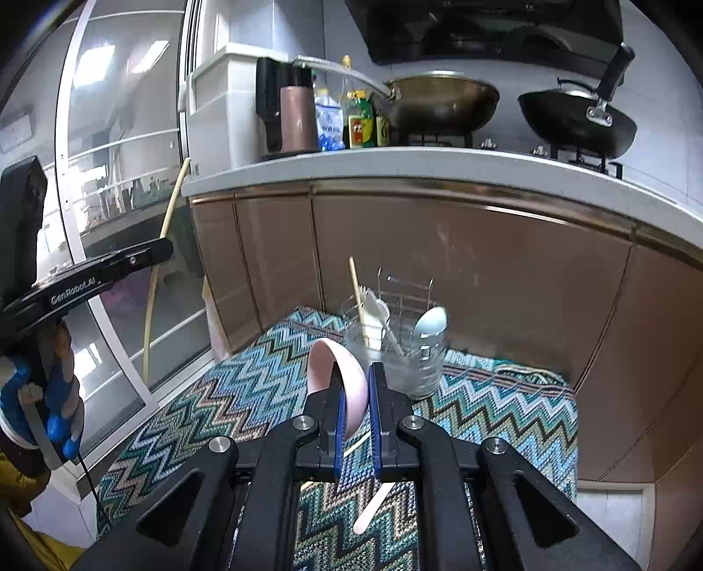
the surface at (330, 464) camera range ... 66 mm
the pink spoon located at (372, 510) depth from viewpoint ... 233 mm
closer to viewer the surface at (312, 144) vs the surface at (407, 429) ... The surface at (407, 429)
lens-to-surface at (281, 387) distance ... 414 mm
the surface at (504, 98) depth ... 602 mm
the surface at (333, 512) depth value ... 236 mm
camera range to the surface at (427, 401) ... 375 mm
